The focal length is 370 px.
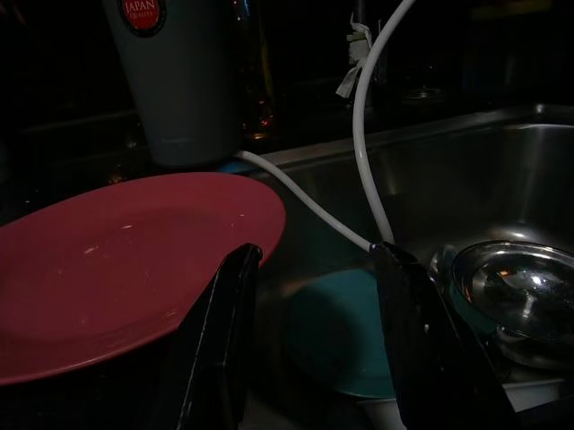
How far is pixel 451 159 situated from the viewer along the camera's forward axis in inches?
20.32

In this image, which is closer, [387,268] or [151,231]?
[387,268]

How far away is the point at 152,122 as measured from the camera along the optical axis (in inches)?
15.73

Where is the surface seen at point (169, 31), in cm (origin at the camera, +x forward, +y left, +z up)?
(35.1, 11.7, 17.4)

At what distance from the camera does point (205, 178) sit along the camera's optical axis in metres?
0.31

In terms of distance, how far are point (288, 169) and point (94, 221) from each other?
0.789 feet

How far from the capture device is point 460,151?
1.693ft

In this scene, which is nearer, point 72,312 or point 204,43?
point 72,312

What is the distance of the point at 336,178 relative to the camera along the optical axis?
0.49 metres

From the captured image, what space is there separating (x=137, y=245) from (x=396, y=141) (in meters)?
0.36

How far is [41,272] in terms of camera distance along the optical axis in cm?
24.6

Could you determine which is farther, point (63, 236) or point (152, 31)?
point (152, 31)

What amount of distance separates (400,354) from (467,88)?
60.5cm

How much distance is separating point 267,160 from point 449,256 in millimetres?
308

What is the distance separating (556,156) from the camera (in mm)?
509

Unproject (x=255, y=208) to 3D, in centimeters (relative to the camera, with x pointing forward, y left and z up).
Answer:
(25.3, 2.5, 0.4)

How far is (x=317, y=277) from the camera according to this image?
52.9 centimetres
